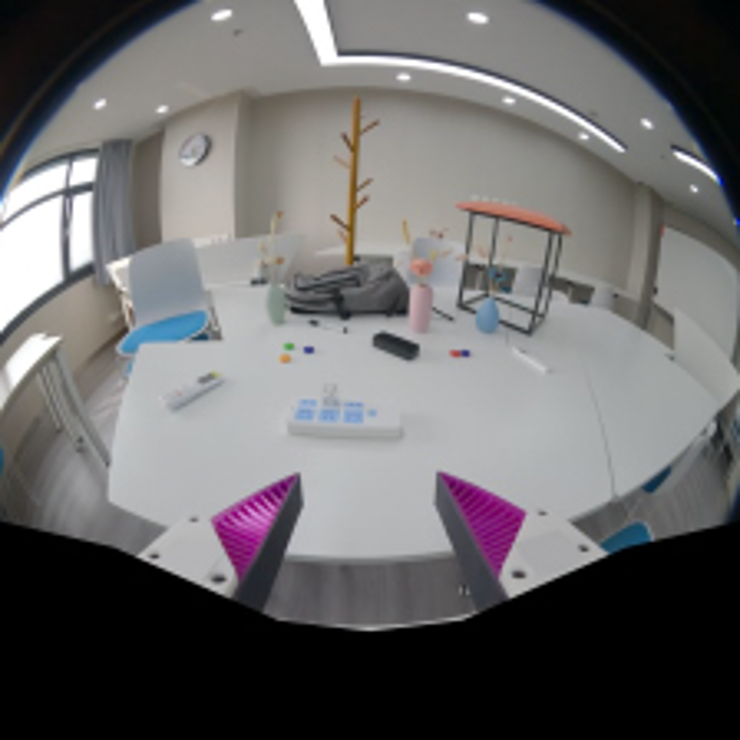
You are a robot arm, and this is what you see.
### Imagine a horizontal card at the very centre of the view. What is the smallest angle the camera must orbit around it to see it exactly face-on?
Roughly 58 degrees

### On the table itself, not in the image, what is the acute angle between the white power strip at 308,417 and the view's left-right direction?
Roughly 1 degree

